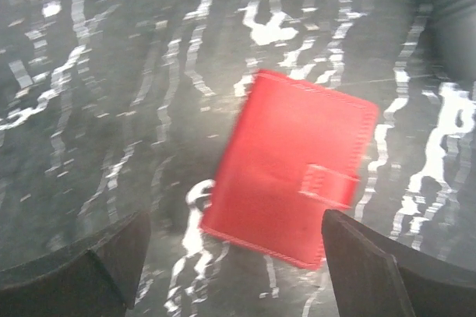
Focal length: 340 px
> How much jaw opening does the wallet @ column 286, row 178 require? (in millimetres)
~81 mm
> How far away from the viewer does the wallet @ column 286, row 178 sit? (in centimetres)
~20.2 cm
